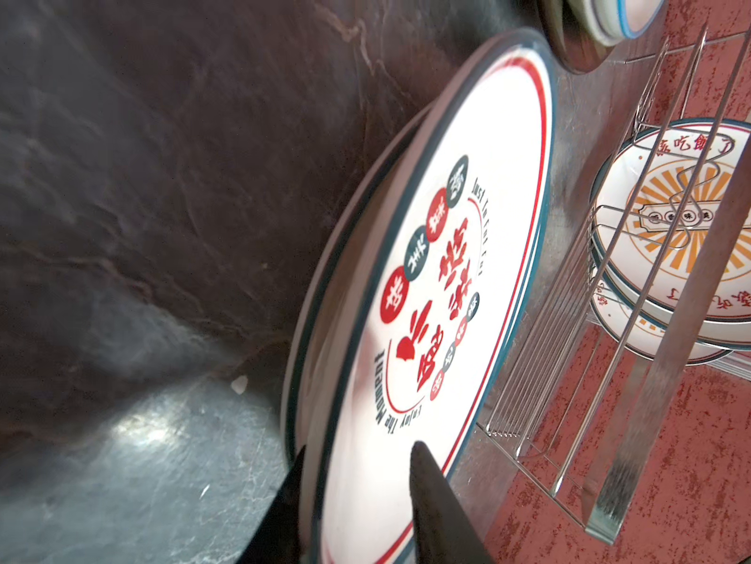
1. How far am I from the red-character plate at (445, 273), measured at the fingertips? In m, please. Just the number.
0.086
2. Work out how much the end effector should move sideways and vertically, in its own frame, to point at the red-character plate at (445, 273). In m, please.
0.039 right / 0.023 up
